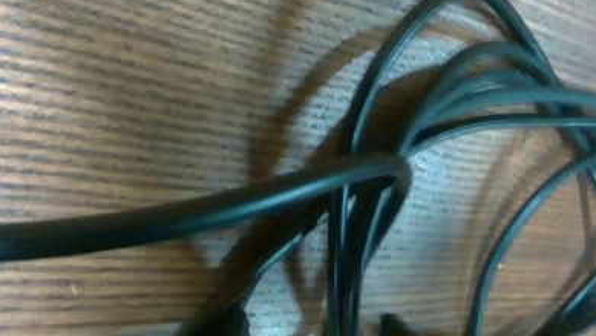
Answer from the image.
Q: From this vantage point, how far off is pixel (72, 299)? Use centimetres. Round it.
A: Depth: 9 cm.
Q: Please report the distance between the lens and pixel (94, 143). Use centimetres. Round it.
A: Somewhere near 8 cm.
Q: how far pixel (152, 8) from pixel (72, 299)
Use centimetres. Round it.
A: It's about 5 cm.
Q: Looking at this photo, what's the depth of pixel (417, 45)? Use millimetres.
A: The camera is 104 mm from pixel (417, 45).
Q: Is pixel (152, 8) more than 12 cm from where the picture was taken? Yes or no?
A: no
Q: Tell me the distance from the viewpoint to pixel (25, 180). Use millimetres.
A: Pixel (25, 180) sits about 78 mm away.
